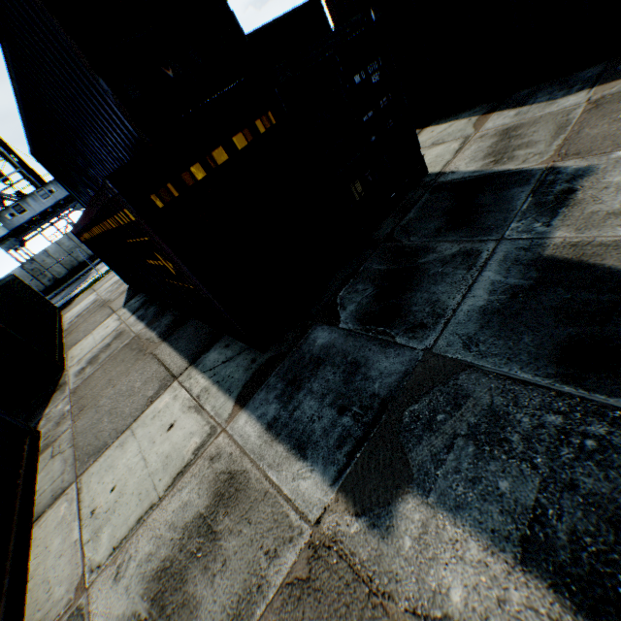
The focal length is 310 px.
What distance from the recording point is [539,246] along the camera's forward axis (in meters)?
3.65

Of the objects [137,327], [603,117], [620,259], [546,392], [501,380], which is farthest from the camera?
[137,327]

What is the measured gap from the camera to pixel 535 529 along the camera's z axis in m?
1.98

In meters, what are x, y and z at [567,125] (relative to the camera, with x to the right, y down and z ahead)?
(4.37, -3.14, 5.28)

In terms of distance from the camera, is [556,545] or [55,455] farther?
[55,455]

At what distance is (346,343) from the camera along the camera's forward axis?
4.11 metres

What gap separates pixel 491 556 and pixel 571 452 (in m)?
0.89

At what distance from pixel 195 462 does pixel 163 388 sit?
7.30ft

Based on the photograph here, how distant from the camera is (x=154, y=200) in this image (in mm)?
3625

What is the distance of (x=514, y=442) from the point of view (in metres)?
2.37

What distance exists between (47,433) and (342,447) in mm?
7357

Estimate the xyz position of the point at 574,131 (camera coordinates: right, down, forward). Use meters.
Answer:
(4.29, -2.90, 5.04)

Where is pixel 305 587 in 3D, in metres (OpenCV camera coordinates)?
(-0.04, 2.11, 2.37)

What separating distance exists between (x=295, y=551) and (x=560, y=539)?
1.89 metres

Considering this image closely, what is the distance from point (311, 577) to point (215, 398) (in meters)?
2.80

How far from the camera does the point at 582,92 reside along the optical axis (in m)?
5.85

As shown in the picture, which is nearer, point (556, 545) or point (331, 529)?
point (556, 545)

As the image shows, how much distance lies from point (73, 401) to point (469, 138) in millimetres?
11073

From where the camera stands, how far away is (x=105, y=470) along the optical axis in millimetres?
4770

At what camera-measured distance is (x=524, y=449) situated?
2.30 m

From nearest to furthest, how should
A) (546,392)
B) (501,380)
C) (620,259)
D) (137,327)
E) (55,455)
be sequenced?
(546,392), (501,380), (620,259), (55,455), (137,327)

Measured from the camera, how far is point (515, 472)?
2234 mm

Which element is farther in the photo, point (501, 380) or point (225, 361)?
point (225, 361)
